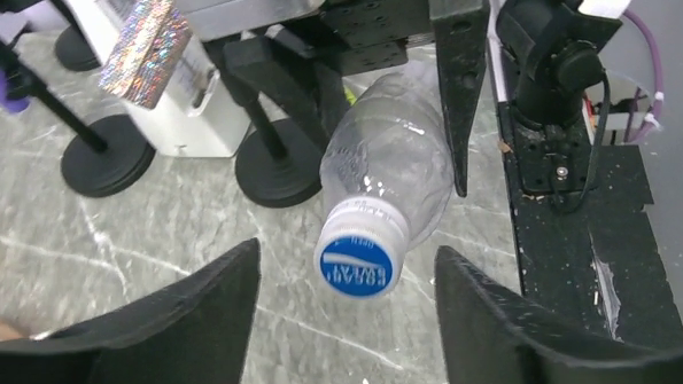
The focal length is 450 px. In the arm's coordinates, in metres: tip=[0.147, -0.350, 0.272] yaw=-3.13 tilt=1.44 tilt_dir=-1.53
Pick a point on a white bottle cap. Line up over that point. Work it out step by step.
White bottle cap: at (365, 233)
Where the gripper would land: (347, 255)
Offset right in the image ~ 0.007 m
Offset up in the image ~ 0.003 m
Image right, in the arm's axes = (cos(yaw), sin(yaw)) = (cos(-3.13), sin(-3.13)) = (-1.000, -0.012)
Image up, in the arm's axes = (-sin(yaw), cos(yaw)) = (0.012, -1.000)
Move = offset right * image right + offset up * image up = 0.007 * (-1.000, -0.012) + 0.003 * (0.012, -1.000) = (-0.007, -0.003) m
Goal = tip + move = (0.147, -0.350) + (-0.007, -0.003) = (0.140, -0.353) m
Length of the move = sqrt((-0.007)**2 + (-0.003)**2) = 0.008 m
Lined up already (within 0.02 m)? 0.008 < 0.02, so yes
